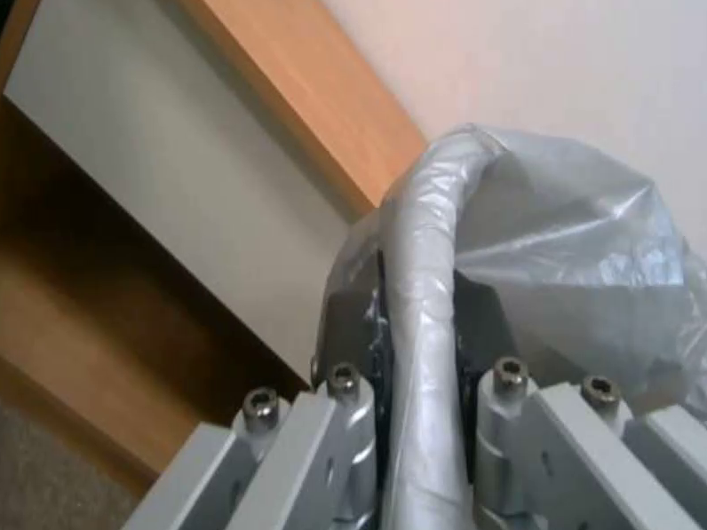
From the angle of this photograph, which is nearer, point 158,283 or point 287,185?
point 287,185

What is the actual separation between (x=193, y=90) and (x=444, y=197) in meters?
0.264

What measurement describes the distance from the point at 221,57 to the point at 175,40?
3.5 cm

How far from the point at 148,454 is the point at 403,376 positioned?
1.664 feet

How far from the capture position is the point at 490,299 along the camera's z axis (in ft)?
0.406

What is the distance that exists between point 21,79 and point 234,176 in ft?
0.557

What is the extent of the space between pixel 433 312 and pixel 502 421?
0.031 meters

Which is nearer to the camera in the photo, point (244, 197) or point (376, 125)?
point (244, 197)

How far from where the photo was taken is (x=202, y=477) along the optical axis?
78 mm

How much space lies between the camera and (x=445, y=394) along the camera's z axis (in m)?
0.106

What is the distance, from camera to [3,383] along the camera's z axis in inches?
18.95

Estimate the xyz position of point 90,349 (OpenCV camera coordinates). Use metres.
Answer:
(-0.314, 0.076, 0.531)

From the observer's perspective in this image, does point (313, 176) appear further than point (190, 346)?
No

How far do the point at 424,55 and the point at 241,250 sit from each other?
38.6 centimetres

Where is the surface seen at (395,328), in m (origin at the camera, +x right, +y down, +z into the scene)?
(0.012, 0.013, 0.118)

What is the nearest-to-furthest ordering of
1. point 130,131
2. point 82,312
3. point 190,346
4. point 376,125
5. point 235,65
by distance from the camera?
point 235,65
point 130,131
point 376,125
point 82,312
point 190,346

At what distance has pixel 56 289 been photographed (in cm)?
53.1

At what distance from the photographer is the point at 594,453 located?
69 millimetres

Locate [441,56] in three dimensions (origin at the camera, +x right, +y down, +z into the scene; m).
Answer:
(0.133, -0.233, 0.629)

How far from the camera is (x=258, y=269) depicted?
399 millimetres

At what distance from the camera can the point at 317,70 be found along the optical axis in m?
0.409

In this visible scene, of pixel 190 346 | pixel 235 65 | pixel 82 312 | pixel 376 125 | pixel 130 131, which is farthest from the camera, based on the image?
pixel 190 346

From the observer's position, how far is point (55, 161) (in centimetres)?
52.3
